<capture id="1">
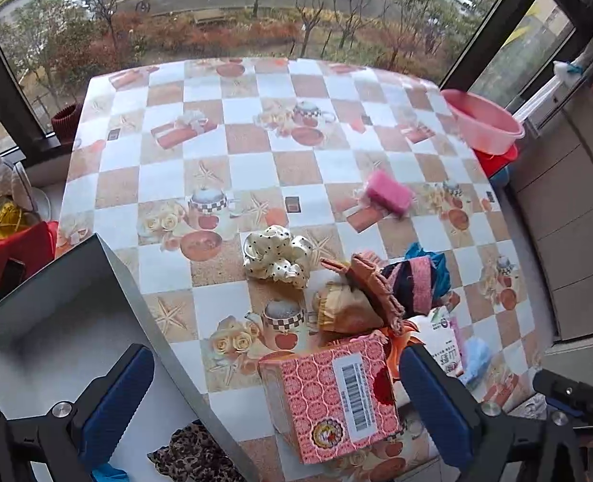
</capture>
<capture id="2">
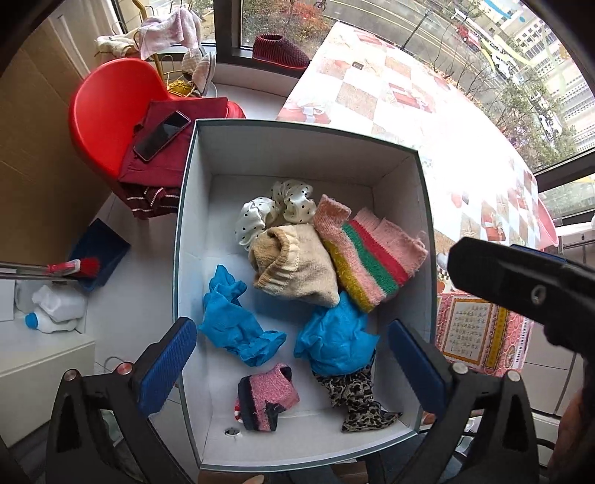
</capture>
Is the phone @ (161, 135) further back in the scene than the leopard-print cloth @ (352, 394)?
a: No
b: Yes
b
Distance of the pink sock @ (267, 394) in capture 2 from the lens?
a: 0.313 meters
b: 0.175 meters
b
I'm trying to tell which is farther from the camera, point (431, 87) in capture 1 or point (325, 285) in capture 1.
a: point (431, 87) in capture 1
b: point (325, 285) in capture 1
a
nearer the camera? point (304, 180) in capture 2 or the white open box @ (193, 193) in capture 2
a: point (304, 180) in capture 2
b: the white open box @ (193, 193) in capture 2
b
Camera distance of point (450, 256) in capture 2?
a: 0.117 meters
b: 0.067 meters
b
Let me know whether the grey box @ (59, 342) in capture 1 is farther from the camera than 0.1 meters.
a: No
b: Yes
b
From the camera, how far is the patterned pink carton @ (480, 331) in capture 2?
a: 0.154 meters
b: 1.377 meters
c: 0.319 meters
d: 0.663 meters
a
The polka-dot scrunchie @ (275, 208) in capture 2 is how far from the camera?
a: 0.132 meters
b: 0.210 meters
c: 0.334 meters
b
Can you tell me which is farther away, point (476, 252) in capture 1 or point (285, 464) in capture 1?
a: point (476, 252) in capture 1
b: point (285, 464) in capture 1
a
